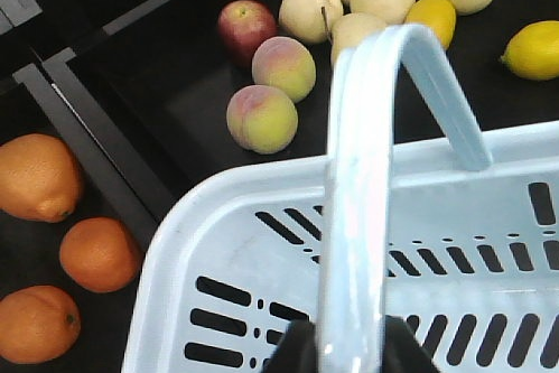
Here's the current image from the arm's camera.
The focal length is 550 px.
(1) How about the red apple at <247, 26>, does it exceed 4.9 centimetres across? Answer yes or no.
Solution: yes
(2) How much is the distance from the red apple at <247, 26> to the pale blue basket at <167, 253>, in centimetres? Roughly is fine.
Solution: It comes to 48 centimetres.
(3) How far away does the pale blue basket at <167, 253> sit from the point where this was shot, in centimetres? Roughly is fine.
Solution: Estimated at 26 centimetres.
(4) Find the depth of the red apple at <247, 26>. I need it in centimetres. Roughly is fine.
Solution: It's 67 centimetres away.
